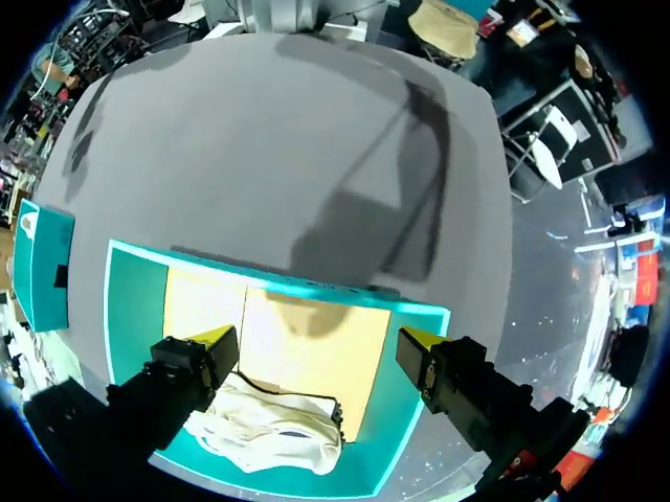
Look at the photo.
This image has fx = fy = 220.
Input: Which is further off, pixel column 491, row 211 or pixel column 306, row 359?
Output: Pixel column 491, row 211 is further away.
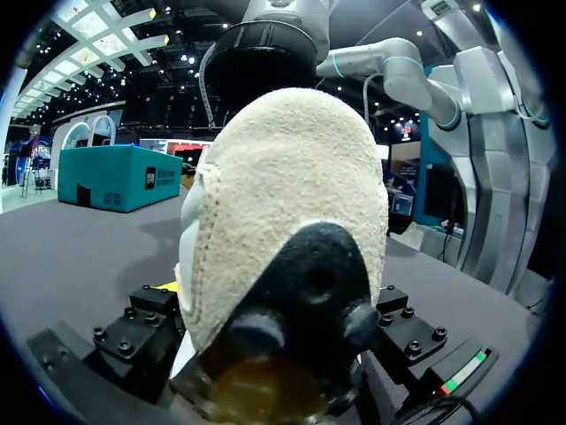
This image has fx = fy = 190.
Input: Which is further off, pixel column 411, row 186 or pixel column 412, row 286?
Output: Pixel column 411, row 186 is further away.
